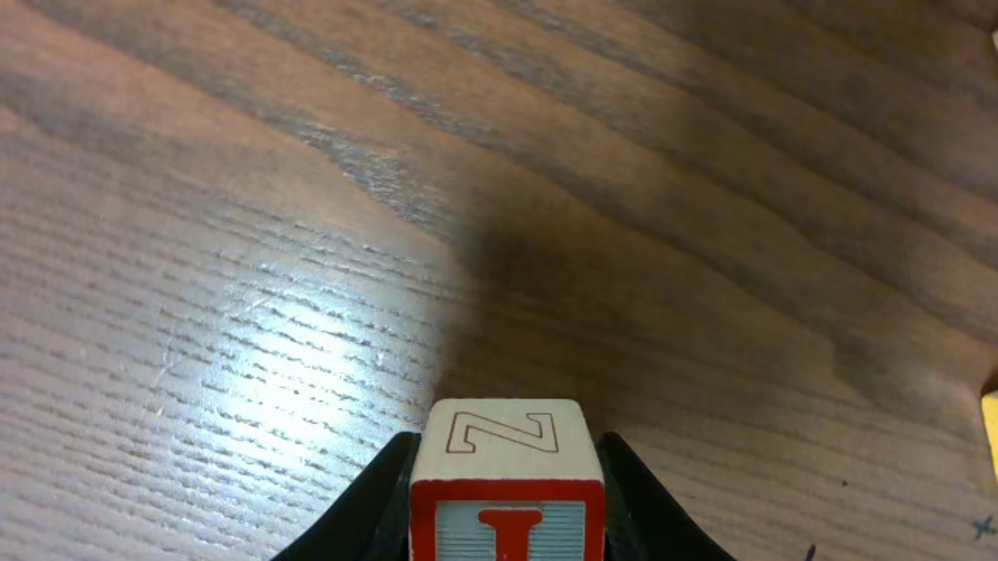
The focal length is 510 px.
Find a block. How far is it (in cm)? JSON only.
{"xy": [507, 497], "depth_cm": 7.5}
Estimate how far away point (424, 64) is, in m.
0.094
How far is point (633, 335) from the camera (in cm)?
10.3
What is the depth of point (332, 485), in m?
0.108
